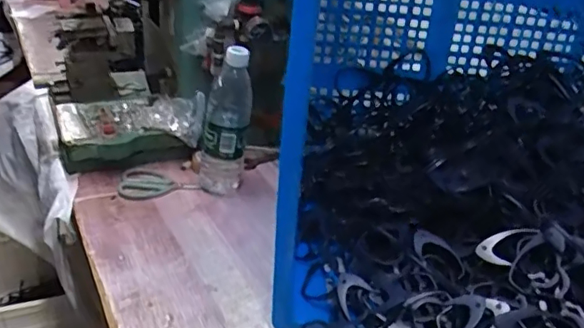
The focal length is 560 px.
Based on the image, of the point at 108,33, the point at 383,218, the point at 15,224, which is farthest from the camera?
the point at 15,224

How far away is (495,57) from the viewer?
0.894 metres

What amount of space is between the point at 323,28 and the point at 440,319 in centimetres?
46.4

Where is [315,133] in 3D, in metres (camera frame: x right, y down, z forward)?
(0.042, -0.053, 0.980)

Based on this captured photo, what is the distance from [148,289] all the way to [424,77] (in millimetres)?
530

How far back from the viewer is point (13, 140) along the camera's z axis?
3.744ft

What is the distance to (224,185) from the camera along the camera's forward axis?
878mm

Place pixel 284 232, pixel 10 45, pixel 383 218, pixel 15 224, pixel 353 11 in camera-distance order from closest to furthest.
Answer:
pixel 284 232 < pixel 383 218 < pixel 353 11 < pixel 15 224 < pixel 10 45

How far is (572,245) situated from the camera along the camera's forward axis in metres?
0.576

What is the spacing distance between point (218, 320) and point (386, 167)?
33.8cm

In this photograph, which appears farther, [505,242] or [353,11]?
[353,11]

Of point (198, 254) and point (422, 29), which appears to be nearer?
point (198, 254)

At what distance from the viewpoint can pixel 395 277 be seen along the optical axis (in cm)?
62.3

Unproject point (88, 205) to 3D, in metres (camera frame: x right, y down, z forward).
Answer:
(-0.300, 0.062, 0.824)

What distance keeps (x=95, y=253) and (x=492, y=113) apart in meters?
0.576

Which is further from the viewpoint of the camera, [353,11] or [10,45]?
[10,45]

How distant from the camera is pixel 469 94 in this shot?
79.6 centimetres

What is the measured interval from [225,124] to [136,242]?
0.214m

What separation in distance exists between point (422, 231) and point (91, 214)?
0.463 meters

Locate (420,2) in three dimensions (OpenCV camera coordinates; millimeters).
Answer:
(196, -248, 854)

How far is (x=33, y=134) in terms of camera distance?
110.7cm

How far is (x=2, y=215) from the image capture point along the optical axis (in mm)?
1286

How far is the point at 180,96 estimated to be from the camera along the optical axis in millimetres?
936
